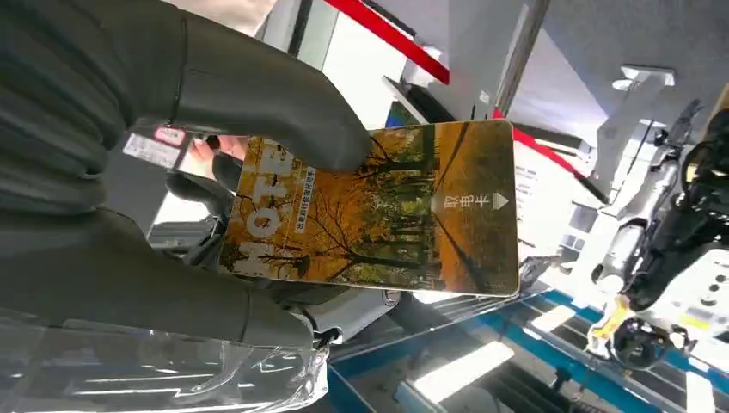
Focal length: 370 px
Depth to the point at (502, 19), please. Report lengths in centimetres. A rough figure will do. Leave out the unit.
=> 113
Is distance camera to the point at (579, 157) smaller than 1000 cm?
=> yes
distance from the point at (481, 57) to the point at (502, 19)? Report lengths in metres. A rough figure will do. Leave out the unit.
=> 0.14
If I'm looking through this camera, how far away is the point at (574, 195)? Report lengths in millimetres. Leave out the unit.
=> 6338
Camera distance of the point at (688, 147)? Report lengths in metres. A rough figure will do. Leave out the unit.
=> 1.45
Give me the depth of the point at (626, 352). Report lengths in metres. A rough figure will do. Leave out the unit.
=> 1.69
